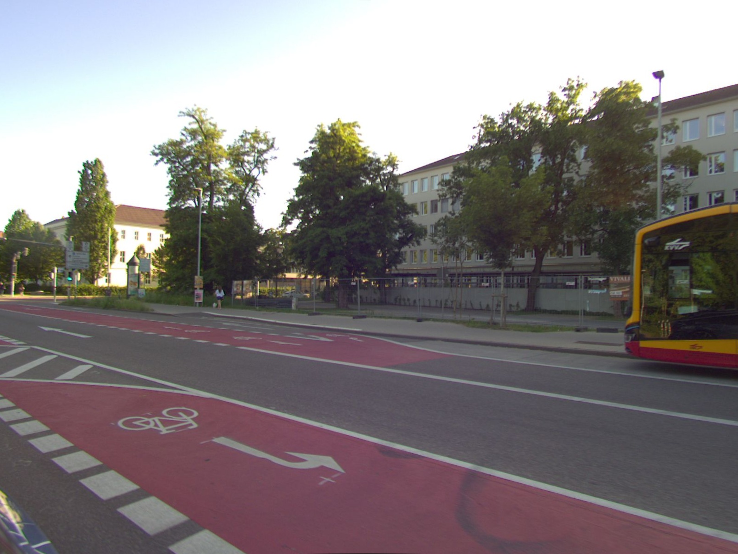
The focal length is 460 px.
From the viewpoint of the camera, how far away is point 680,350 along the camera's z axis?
8.82 m

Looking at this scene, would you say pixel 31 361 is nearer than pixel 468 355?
Yes

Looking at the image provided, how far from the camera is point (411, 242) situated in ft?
172

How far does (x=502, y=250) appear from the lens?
17739 mm

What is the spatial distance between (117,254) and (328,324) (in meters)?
67.2

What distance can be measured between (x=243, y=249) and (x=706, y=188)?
39.1 meters

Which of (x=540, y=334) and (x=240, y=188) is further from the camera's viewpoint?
(x=240, y=188)

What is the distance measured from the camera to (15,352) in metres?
9.73

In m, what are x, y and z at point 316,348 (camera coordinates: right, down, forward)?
(-1.34, 1.78, 11.74)

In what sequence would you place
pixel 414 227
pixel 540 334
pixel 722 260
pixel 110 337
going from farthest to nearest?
pixel 414 227 > pixel 540 334 > pixel 110 337 > pixel 722 260

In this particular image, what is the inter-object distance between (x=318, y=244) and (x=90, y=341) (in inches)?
876

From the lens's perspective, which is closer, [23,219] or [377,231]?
[377,231]

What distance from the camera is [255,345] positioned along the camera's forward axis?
1230cm

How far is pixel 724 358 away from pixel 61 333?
1722 cm

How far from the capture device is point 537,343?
13696mm

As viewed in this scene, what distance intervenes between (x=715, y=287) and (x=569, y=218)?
3123 centimetres

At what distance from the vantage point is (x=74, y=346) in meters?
11.0

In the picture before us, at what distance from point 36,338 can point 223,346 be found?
563 cm

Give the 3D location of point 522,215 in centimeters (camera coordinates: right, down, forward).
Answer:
(607, -234, 1817)

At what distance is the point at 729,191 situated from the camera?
124 feet

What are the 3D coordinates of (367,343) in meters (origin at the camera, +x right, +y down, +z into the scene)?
(-0.03, 1.93, 13.82)

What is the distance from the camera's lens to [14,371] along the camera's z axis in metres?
7.70

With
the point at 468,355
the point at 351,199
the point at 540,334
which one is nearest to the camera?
the point at 468,355
